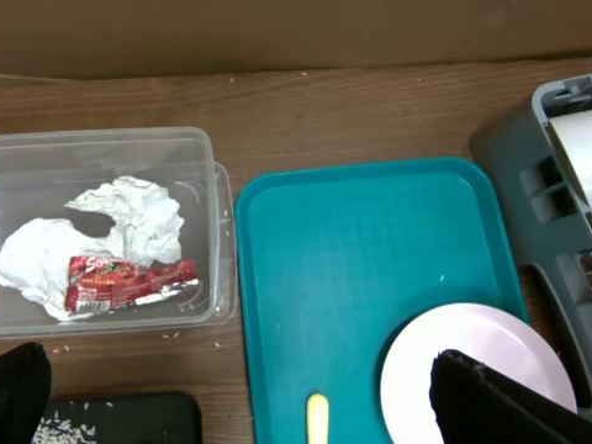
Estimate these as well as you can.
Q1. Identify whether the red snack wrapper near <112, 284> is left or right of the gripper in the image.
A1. left

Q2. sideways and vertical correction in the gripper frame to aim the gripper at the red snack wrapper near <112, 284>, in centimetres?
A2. 13.5 to the left; 16.8 down

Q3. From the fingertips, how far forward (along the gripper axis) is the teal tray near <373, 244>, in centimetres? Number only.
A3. 33.3

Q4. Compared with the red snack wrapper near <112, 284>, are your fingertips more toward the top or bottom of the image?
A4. bottom

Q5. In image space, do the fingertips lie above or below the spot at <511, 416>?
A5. above

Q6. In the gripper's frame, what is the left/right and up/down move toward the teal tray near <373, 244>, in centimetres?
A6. 15.0 to the right; 15.4 down

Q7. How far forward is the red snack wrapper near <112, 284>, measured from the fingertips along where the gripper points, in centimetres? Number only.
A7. 27.4

